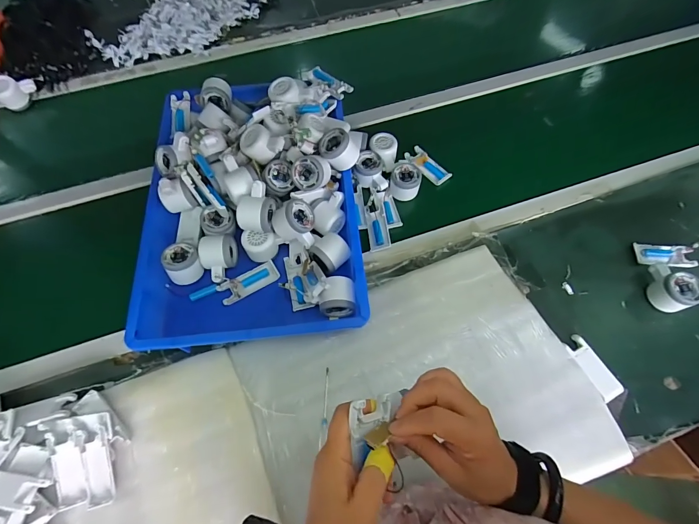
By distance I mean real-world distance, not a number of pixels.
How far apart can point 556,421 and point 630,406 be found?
0.123 meters

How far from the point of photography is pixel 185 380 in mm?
547

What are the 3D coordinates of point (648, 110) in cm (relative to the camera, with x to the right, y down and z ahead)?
(98.3, -50.0, 115.0)

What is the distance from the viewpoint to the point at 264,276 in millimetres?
620

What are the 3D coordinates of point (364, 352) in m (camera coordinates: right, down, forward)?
(0.024, 0.148, 0.571)

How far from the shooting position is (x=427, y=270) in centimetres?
63.3

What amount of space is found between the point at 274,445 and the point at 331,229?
0.358m

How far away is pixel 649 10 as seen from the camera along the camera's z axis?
1.102 metres

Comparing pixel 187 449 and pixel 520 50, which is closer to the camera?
pixel 187 449

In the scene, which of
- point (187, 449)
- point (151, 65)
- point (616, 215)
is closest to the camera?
point (187, 449)

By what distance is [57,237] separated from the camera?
770mm

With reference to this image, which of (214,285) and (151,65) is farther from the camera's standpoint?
(151,65)

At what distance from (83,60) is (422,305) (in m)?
1.023

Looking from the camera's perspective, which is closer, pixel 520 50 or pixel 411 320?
pixel 411 320

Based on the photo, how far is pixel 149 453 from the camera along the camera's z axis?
1.644 ft

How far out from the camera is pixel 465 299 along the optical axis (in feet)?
2.007

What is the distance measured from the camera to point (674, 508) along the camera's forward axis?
109.4 cm

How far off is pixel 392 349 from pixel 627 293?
1.417 ft

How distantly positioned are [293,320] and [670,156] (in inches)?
32.35

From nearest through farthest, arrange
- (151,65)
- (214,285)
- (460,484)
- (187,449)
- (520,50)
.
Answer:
(460,484) → (187,449) → (214,285) → (151,65) → (520,50)

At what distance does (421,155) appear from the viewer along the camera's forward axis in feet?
2.440

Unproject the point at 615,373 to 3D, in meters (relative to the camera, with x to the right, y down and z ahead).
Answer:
(0.426, 0.178, 0.560)

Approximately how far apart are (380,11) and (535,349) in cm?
96.4
